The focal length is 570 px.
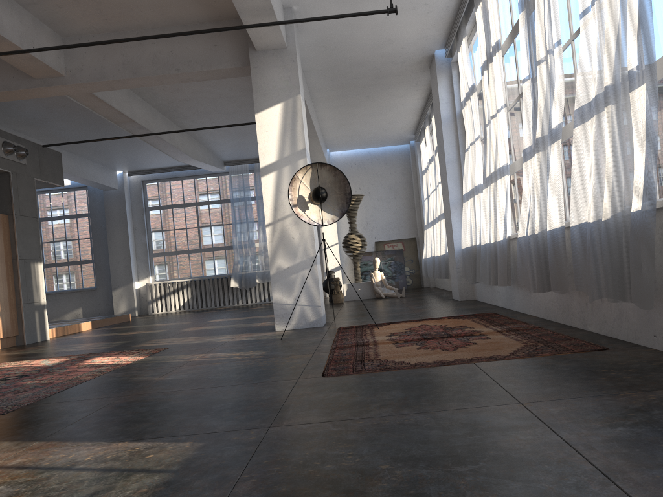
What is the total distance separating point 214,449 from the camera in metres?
2.26

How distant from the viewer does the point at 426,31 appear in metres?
8.24

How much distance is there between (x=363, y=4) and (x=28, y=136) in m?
7.94

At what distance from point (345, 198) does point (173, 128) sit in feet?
21.0

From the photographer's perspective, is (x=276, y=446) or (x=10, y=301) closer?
(x=276, y=446)

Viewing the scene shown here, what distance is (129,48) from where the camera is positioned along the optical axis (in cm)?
729

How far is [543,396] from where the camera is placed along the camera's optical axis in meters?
2.57

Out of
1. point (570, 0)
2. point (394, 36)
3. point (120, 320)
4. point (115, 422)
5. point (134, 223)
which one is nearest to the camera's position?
point (115, 422)

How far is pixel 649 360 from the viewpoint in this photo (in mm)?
3112

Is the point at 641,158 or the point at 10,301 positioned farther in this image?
the point at 10,301

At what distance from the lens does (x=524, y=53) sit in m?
5.24

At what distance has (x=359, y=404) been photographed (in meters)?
2.77

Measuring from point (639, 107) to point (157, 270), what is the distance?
14.7 metres

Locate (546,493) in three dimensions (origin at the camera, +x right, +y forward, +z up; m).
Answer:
(0.51, 1.54, -0.62)

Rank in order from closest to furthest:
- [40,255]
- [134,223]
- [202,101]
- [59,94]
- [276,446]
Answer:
[276,446] < [59,94] < [40,255] < [202,101] < [134,223]

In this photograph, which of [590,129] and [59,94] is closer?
[590,129]

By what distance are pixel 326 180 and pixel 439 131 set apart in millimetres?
3492

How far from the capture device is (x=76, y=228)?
1605 centimetres

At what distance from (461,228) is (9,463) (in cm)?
699

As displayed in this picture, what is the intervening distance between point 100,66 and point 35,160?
336cm

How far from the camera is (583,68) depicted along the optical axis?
12.9 ft

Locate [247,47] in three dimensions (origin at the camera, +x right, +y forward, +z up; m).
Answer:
(-1.38, 7.27, 2.71)

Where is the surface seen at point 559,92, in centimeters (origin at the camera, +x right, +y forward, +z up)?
(157, 443, 130)
